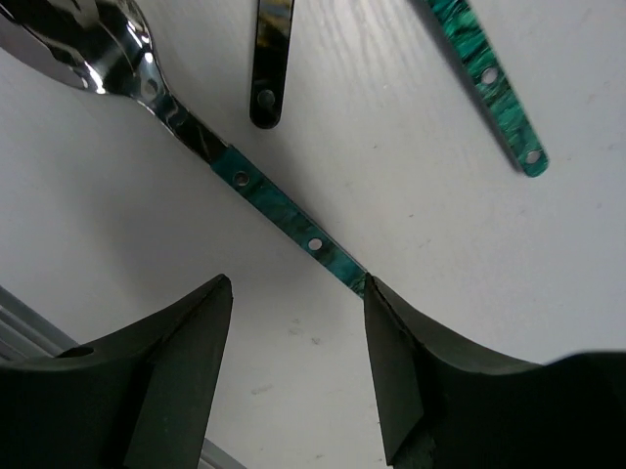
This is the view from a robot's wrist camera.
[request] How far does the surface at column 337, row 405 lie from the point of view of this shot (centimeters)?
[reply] 26.1cm
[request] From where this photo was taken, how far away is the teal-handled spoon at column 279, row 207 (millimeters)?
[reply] 171mm
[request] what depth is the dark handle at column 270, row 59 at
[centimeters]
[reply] 13.8cm
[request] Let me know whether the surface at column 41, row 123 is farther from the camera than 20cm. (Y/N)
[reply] N
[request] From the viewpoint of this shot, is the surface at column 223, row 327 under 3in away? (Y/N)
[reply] N
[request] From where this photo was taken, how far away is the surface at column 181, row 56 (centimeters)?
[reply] 14.0cm
